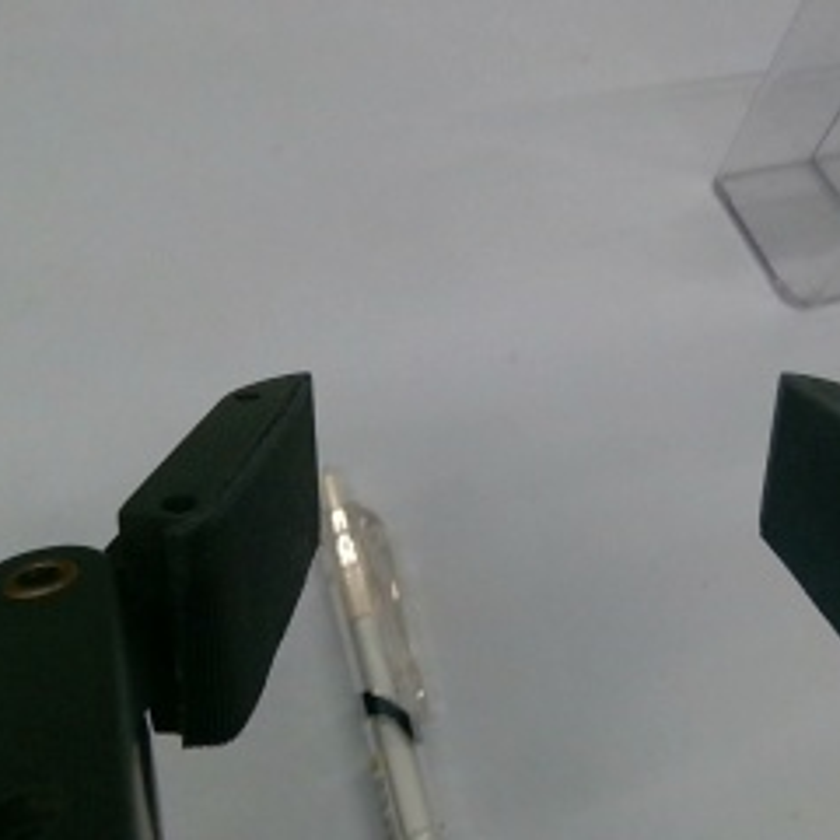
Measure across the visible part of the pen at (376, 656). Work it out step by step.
True size ≈ 1.5 cm
Edges: (350, 663), (415, 648)
Apparent size = √((415 - 350)² + (663 - 648)²) = 67 px
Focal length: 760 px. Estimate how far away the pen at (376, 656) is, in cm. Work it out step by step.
Depth = focal length · true size / apparent size = 760 · 1.5 / 67 = 17.0 cm
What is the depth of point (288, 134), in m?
0.250
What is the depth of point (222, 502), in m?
0.074
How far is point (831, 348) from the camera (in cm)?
23.3
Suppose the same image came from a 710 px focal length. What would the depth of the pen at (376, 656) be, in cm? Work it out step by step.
Depth = focal length · true size / apparent size = 710 · 1.5 / 67 = 15.9 cm
